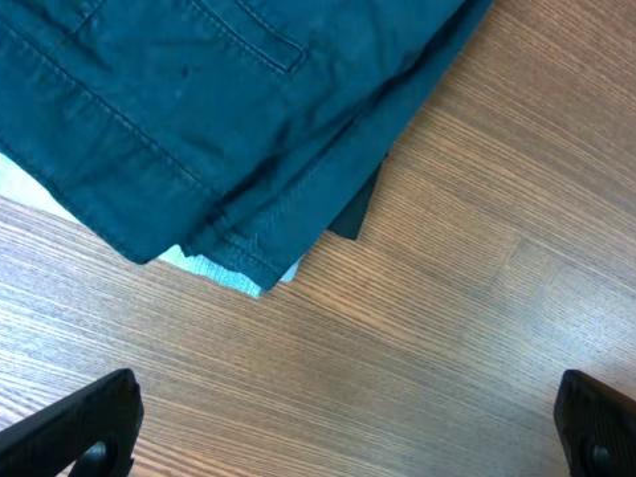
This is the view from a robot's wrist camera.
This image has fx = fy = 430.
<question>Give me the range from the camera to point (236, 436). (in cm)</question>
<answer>I'd say 27.6cm.</answer>
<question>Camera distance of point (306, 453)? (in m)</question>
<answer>Estimated at 0.283m.</answer>
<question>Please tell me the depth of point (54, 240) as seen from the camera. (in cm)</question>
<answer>I'd estimate 24.6cm.</answer>
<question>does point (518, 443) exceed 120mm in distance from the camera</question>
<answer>Yes.</answer>
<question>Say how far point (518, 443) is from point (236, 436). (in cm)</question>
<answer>I'd say 19.8cm.</answer>
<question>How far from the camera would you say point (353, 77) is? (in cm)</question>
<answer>Estimated at 17.1cm.</answer>
